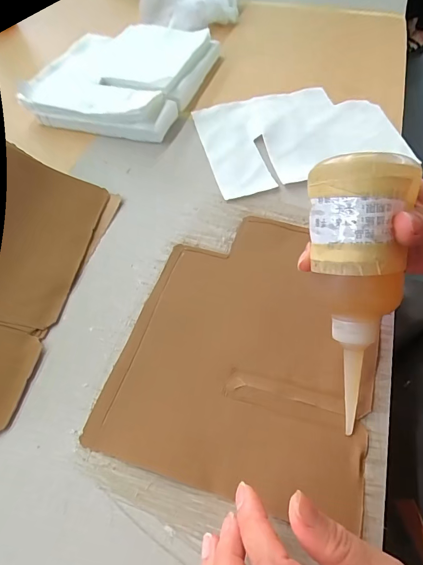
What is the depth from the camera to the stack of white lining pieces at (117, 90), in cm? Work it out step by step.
Edges: (19, 88), (191, 101)
Actual size across the view: about 24.0 cm
Size in pixels = sqrt((191 - 19)^2 + (101 - 88)^2) = 172 px
Focal length: about 360 px
Depth = focal length * actual size / size in pixels = 360 * 24.0 / 172 = 50.2 cm
